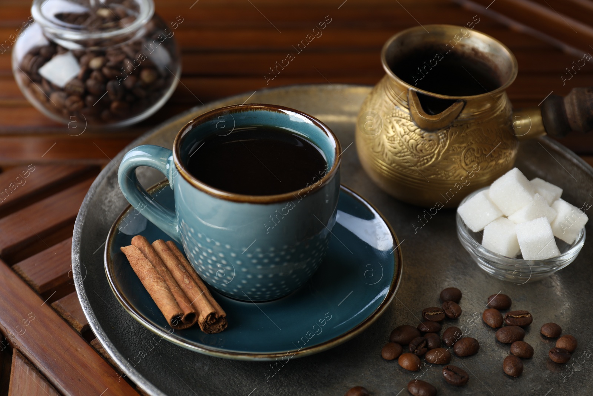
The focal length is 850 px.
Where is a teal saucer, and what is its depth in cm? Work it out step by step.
Location: (287, 316)
Endpoints: (118, 297), (398, 283)
Size in pixels = sqrt((398 - 118)^2 + (297 - 283)^2) = 280 px
Physical size ≈ 13.2 cm
Depth = focal length * physical size / size in pixels = 850 * 13.2 / 280 = 40.1 cm
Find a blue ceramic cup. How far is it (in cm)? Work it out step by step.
Location: (242, 221)
Endpoints: (126, 154), (325, 246)
Size in pixels = sqrt((325 - 126)^2 + (246 - 154)^2) = 219 px
Physical size ≈ 9.9 cm
Depth = focal length * physical size / size in pixels = 850 * 9.9 / 219 = 38.4 cm
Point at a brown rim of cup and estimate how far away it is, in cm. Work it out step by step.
Location: (249, 197)
Endpoints: (173, 151), (340, 158)
Size in pixels = sqrt((340 - 173)^2 + (158 - 151)^2) = 167 px
Physical size ≈ 7.4 cm
Depth = focal length * physical size / size in pixels = 850 * 7.4 / 167 = 37.7 cm
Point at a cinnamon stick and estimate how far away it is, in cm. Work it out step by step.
Location: (192, 288)
Endpoints: (159, 239), (221, 330)
Size in pixels = sqrt((221 - 159)^2 + (330 - 239)^2) = 110 px
Physical size ≈ 5.2 cm
Depth = focal length * physical size / size in pixels = 850 * 5.2 / 110 = 40.2 cm
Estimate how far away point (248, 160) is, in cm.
39.4
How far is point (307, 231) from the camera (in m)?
0.377
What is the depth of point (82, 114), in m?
0.531
